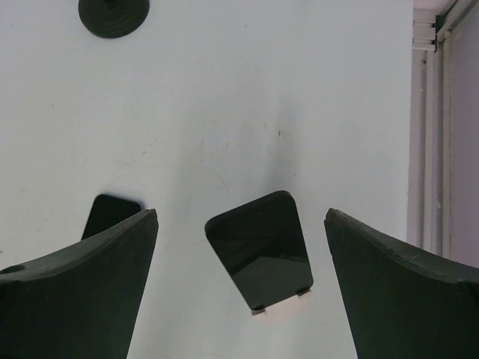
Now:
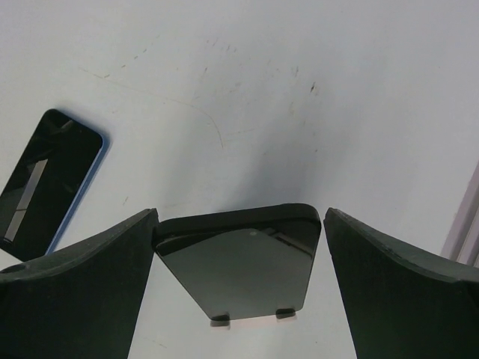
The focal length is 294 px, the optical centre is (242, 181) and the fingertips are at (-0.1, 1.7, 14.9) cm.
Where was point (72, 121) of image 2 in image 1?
[116, 199]
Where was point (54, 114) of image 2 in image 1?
[102, 198]
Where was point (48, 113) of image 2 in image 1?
[98, 198]
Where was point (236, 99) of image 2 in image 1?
[228, 154]
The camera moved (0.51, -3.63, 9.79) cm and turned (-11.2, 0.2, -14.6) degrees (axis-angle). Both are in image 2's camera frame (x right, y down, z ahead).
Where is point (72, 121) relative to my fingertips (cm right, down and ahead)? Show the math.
Match in image 1: (116, 199)
Lens distortion: small
Without the rotation = (116, 199) rotated by (11.2, -0.2, 14.6) degrees = (119, 109)
Shift in x = 119 - 72 = 47 px
Pixels from centre = 119 - 242 = -123 px
Depth = (focal length × move right - pixels from centre × move ahead) / shift = (294 × 0.51 - (-123) × 9.79) / 47 = (149.94 - (-1204.17)) / 47 = 1354.11 / 47 = 28.8 cm
Right of the camera ≈ -17.0 cm
Down from the camera ≈ -6.0 cm
From the fingertips = (right, down, depth) - fingertips = (-17.0, -6.0, 28.8) - (-0.1, 1.7, 14.9) = (-16.9, -7.7, 13.9) cm
Between the fingers? no
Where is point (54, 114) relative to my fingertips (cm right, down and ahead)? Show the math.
Match in image 1: (102, 198)
Lens distortion: small
Without the rotation = (102, 198) rotated by (11.2, -0.2, 14.6) degrees = (106, 104)
Shift in x = 106 - 54 = 52 px
Pixels from centre = 106 - 242 = -136 px
Depth = (focal length × move right - pixels from centre × move ahead) / shift = (294 × 0.51 - (-136) × 9.79) / 52 = (149.94 - (-1331.44)) / 52 = 1481.38 / 52 = 28.5 cm
Right of the camera ≈ -18.6 cm
Down from the camera ≈ -6.6 cm
From the fingertips = (right, down, depth) - fingertips = (-18.6, -6.6, 28.5) - (-0.1, 1.7, 14.9) = (-18.5, -8.3, 13.6) cm
Between the fingers? no
